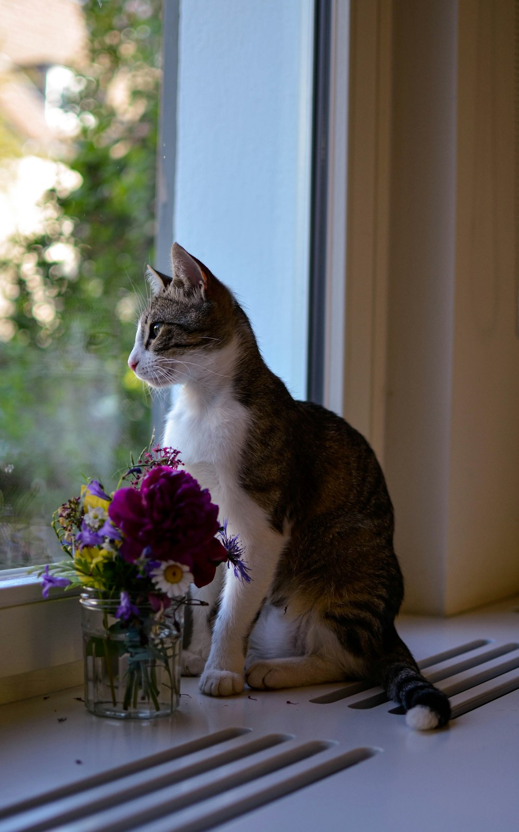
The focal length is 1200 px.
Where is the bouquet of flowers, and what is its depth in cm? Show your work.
Position in the image: (140, 566)
Edges: (115, 714), (158, 447)
Size in pixels = sqrt((158 - 115)^2 + (714 - 447)^2) = 270 px
True size ≈ 19.3 cm
Depth = focal length * true size / size in pixels = 1200 * 19.3 / 270 = 85.8 cm
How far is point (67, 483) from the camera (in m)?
1.051
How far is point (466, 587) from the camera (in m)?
1.268
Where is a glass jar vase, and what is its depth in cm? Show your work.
Position in the image: (130, 659)
Edges: (115, 601), (147, 719)
Size in pixels = sqrt((147 - 115)^2 + (719 - 601)^2) = 122 px
True size ≈ 8.9 cm
Depth = focal length * true size / size in pixels = 1200 * 8.9 / 122 = 87.5 cm
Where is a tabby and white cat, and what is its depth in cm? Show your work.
Position in the image: (278, 509)
Edges: (172, 250), (411, 725)
Size in pixels = sqrt((411 - 172)^2 + (725 - 250)^2) = 532 px
True size ≈ 44.2 cm
Depth = focal length * true size / size in pixels = 1200 * 44.2 / 532 = 99.7 cm
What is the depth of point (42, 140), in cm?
99.9
